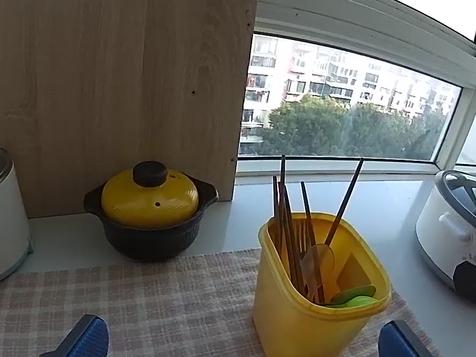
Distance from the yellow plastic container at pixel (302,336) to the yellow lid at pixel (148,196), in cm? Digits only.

27.1

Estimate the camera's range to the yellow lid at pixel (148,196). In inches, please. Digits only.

17.1

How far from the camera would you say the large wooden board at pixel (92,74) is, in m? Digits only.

0.423

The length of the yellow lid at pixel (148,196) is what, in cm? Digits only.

14.1

